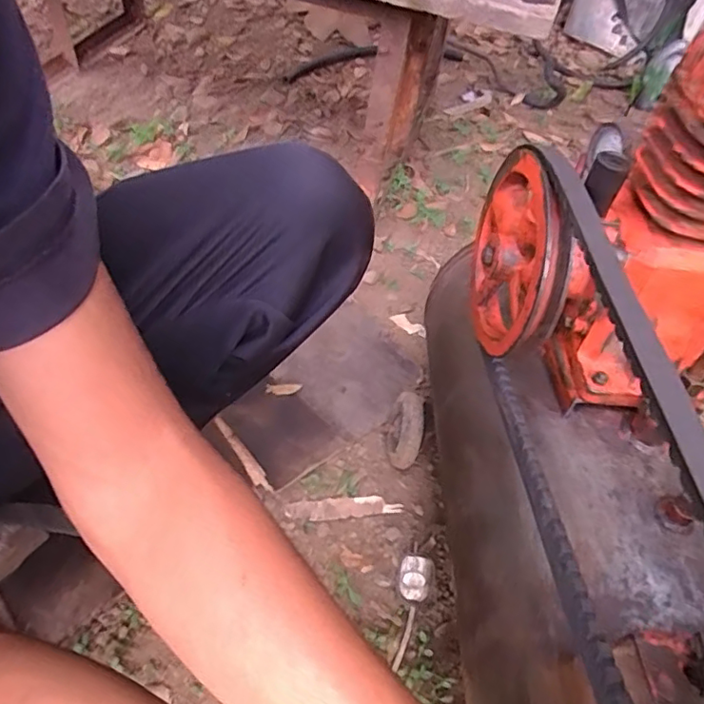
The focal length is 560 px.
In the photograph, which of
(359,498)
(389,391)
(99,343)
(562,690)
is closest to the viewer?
(99,343)

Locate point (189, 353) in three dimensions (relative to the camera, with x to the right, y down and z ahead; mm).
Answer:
(-115, 1, 398)

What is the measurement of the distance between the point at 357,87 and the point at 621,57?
73.3cm

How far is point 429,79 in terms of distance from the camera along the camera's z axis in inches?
48.67

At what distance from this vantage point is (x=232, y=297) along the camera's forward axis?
379 mm

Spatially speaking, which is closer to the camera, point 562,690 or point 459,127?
point 562,690

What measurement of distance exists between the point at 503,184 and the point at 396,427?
0.357 metres

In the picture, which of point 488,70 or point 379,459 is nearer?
point 379,459

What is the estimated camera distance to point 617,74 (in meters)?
1.426

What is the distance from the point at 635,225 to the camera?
380 mm

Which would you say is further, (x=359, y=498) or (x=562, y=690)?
(x=359, y=498)

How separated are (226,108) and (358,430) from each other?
762 millimetres

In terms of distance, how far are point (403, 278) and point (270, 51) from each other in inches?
29.29

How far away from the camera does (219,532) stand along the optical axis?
0.267 m

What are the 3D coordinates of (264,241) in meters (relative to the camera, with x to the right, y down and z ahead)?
(-0.058, -0.073, 0.371)

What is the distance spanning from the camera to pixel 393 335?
85.2cm

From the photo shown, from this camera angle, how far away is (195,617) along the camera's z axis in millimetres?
262

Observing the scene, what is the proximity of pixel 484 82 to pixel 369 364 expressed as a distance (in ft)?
3.086

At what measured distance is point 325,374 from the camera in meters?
0.796

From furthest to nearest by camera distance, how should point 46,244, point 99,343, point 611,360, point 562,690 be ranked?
point 611,360
point 562,690
point 99,343
point 46,244

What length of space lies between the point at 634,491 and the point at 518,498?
0.080 meters

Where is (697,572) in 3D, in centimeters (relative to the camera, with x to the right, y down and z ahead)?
(22.0, 14.0, 35.7)

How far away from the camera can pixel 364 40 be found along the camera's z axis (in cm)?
136.7
